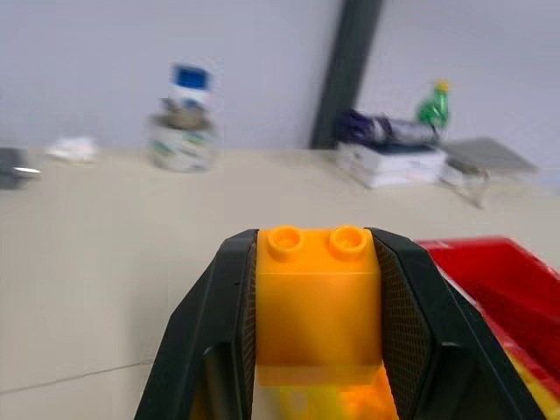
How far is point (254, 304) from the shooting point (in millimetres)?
76

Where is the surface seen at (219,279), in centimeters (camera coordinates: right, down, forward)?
(-1.2, 1.4, 7.0)

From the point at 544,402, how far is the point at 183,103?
45.1cm

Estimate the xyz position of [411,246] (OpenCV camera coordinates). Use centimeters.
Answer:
(3.1, 0.8, 8.0)

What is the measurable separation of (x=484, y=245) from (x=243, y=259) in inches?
11.31

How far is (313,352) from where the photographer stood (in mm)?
81

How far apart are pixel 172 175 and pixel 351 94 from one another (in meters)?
0.618

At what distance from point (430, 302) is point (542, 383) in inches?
6.06

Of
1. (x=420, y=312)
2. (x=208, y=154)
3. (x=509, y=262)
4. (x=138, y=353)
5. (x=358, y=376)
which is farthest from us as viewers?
(x=208, y=154)

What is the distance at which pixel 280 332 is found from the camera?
80mm

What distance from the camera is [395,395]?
7.2cm

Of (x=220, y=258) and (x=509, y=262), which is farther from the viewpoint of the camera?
(x=509, y=262)

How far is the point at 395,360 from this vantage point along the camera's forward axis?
72 mm

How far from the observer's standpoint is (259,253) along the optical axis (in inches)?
3.33

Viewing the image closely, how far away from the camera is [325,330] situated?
80 millimetres

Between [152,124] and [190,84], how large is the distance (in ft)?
0.253

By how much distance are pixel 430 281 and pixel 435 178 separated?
61.4cm

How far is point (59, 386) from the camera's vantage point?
0.642 feet

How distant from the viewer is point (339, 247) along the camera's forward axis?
0.082 metres

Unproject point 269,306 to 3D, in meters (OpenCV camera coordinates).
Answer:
(-0.002, 0.022, 0.080)

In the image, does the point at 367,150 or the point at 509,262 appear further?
the point at 367,150

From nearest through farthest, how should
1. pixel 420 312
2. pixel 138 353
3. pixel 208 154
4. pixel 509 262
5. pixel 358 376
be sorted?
1. pixel 420 312
2. pixel 358 376
3. pixel 138 353
4. pixel 509 262
5. pixel 208 154

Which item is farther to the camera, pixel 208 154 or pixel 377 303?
pixel 208 154
